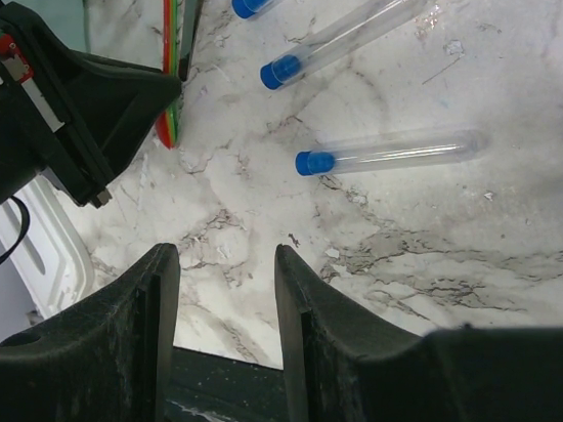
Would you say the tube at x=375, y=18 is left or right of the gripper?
Confirmed: right.
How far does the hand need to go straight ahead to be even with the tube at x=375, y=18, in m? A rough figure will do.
Around 0.09m to go.
